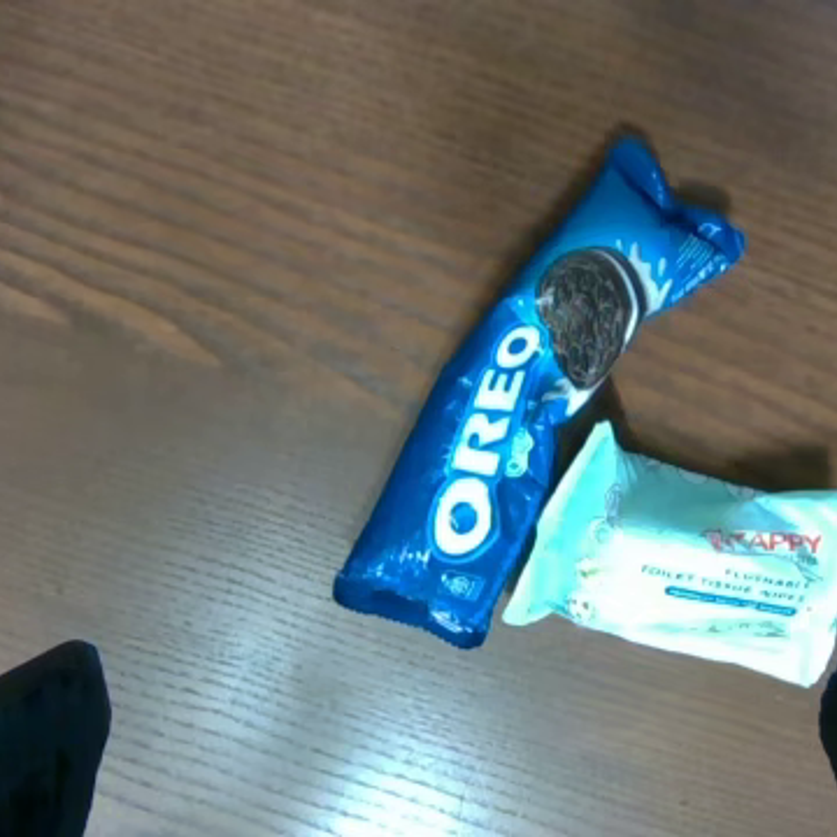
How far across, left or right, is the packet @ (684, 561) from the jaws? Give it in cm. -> 7.7 cm to the right
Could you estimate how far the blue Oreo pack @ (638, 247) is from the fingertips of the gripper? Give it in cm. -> approximately 20.1 cm
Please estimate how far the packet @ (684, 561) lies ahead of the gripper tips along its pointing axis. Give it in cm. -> approximately 14.2 cm
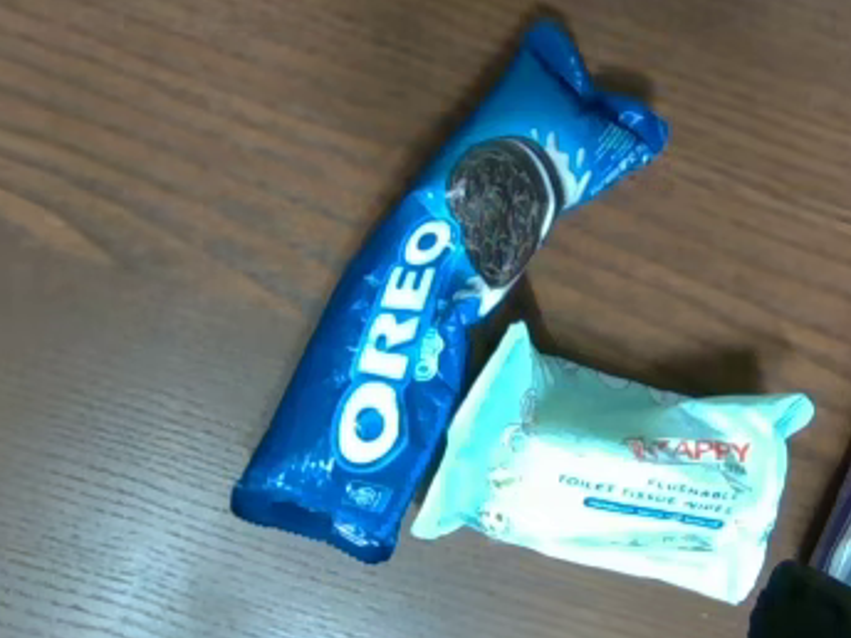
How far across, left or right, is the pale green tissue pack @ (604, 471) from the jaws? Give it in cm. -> 7.7 cm to the right
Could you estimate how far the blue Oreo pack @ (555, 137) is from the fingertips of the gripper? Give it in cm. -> approximately 20.1 cm
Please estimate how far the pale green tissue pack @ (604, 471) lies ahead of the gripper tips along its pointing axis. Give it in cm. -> approximately 14.2 cm
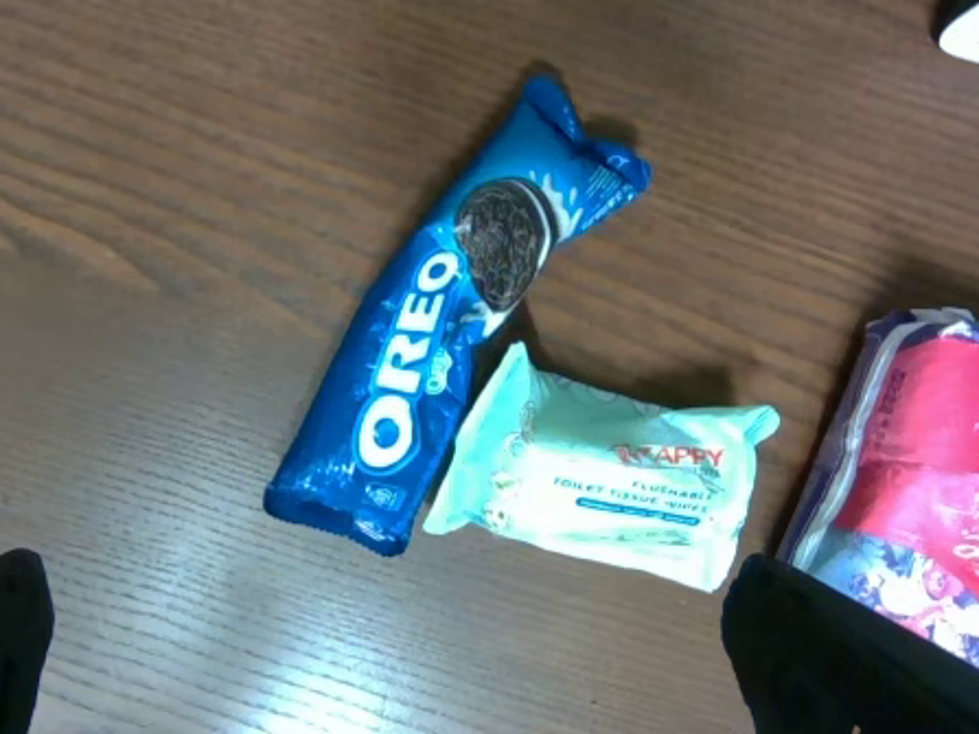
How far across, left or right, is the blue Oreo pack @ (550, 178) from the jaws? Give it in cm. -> 6.1 cm to the right
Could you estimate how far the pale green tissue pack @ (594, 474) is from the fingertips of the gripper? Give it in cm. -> approximately 18.4 cm
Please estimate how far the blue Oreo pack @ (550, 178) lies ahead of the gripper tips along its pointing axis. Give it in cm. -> approximately 19.1 cm
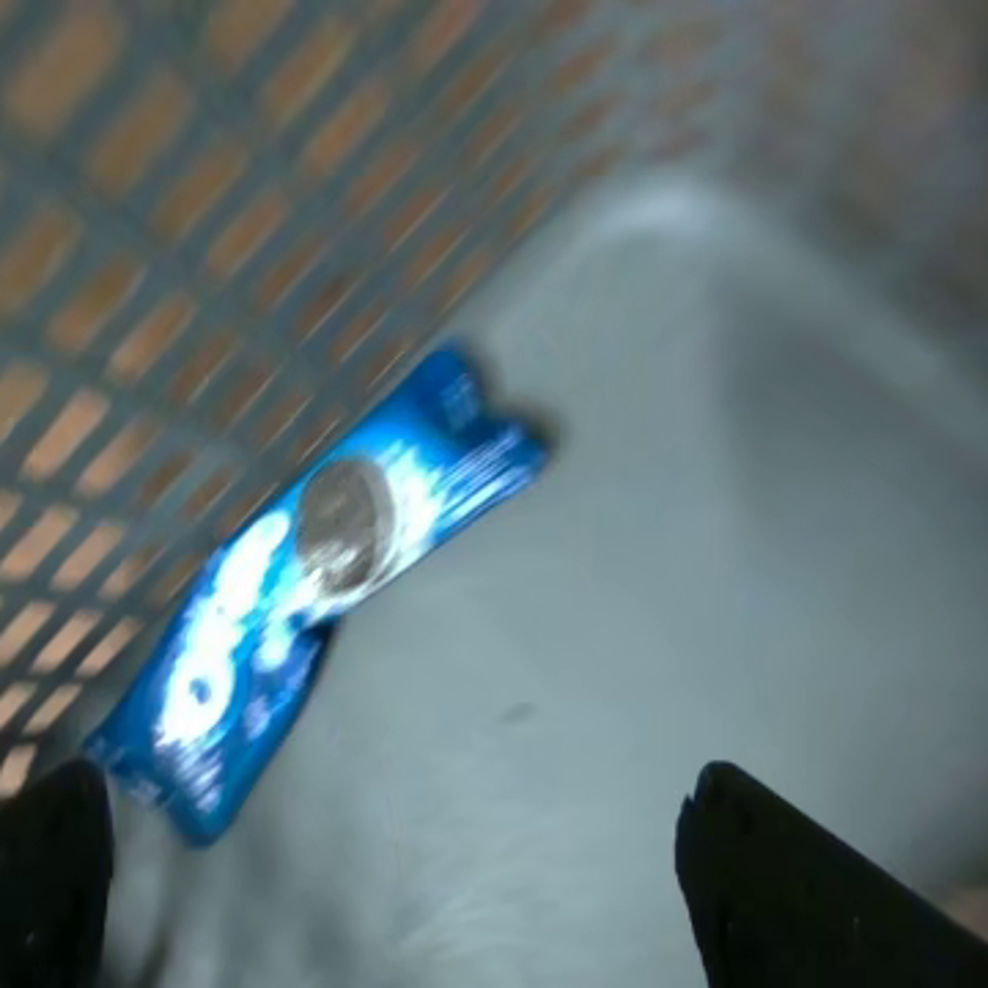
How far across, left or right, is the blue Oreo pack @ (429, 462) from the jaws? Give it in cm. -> 1.2 cm to the right
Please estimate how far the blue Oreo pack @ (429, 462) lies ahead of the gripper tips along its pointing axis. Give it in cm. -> approximately 20.1 cm
